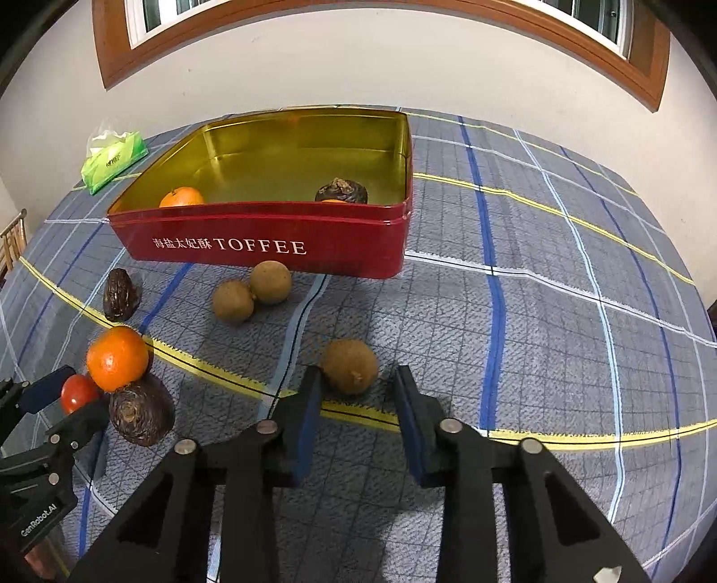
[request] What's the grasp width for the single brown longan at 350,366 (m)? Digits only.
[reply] 0.023
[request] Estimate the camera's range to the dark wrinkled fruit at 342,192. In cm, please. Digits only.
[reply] 17.5
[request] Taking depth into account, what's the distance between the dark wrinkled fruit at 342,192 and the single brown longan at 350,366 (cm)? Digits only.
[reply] 11.9
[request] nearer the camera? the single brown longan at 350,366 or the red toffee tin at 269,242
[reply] single brown longan
